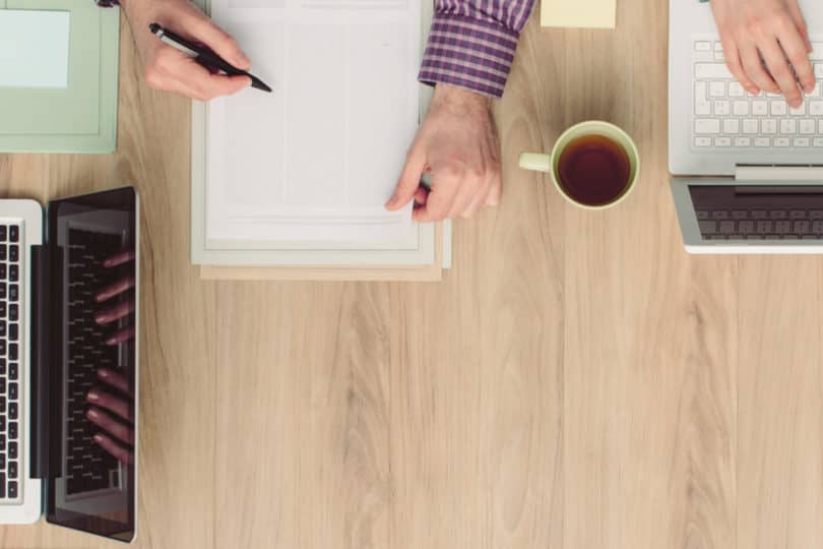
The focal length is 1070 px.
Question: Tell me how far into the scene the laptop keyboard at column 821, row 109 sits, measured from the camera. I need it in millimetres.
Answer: approx. 1061 millimetres

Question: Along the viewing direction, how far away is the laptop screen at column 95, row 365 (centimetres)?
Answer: approx. 102.8 centimetres

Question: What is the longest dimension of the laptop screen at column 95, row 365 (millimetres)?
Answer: approx. 325 millimetres

